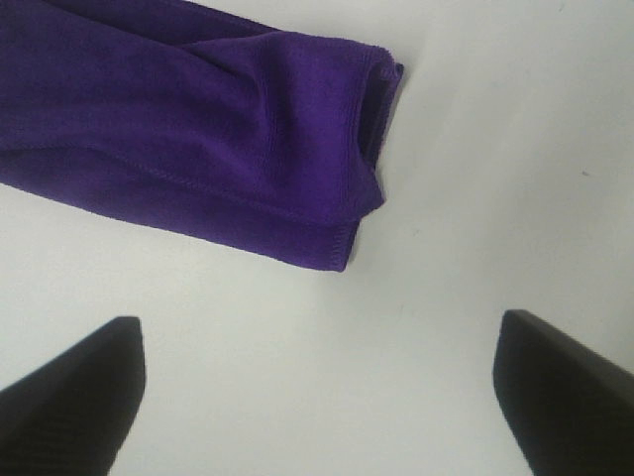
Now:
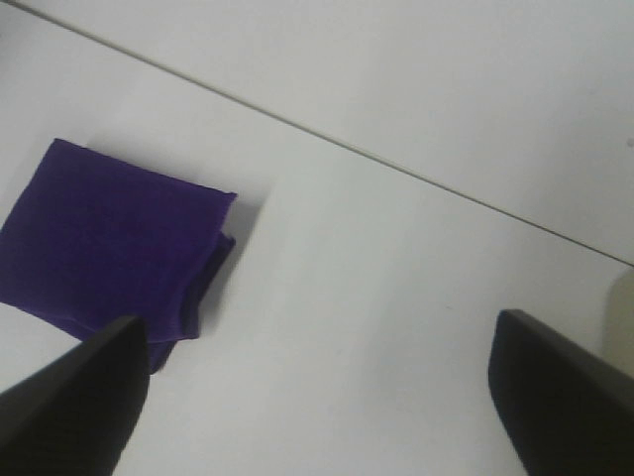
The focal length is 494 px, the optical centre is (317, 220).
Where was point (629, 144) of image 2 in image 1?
out of view
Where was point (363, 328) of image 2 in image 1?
[446, 197]
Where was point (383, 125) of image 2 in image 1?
out of view
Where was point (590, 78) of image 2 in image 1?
out of view
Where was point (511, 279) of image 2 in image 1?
out of view
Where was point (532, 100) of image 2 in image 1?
out of view
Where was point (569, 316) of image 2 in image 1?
out of view
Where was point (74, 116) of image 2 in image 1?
out of view
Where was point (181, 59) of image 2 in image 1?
out of view
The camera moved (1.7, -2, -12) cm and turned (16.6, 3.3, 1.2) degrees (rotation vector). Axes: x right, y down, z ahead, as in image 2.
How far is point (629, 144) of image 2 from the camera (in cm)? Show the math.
In image 1: out of view, so can't triangulate
Estimated depth ≈ 38.1 cm
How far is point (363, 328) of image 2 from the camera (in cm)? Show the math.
In image 1: (446, 197)
Lens distortion: small
With the camera's turn undone = (446, 197) rotated by (-16.6, -3.3, -1.2) degrees = (420, 339)
Parallax in x = 420 - 363 = 57 px
Pixels from centre = 420 - 317 = 103 px
Depth = (focal length * move right - pixels from centre * move ahead) / parallax = (494 * 1.7 - 103 * (-12)) / 57 = (839.8 - (-1236)) / 57 = 2075.8 / 57 = 36.4 cm
